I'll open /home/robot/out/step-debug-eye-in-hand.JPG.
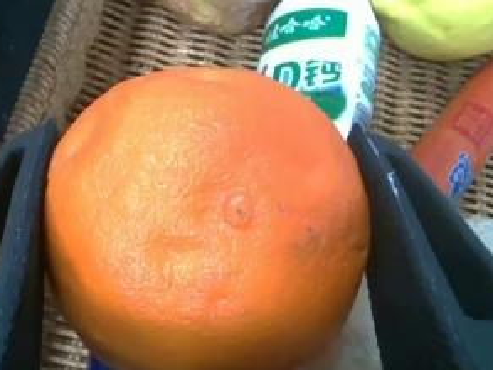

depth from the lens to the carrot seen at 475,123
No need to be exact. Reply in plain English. Around 0.27 m.
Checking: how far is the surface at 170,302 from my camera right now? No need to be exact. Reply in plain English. Estimated at 0.09 m.
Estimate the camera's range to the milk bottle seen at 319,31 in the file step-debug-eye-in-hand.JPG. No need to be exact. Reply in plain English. 0.24 m, roughly.
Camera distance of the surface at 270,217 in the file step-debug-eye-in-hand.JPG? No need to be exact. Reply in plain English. Around 0.10 m.
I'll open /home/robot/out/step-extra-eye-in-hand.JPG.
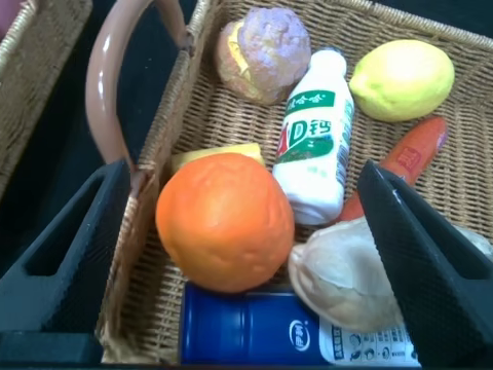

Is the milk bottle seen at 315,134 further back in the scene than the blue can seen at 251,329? Yes
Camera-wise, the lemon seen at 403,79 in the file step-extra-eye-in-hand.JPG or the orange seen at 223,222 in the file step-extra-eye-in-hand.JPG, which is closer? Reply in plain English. Looks like the orange.
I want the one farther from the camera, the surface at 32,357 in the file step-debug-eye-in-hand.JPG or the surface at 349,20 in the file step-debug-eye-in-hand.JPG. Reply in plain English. Farther: the surface at 349,20 in the file step-debug-eye-in-hand.JPG
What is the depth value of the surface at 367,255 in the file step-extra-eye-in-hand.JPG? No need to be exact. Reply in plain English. That's 0.16 m.
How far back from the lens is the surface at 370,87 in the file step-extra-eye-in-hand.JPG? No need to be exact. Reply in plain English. Estimated at 0.28 m.
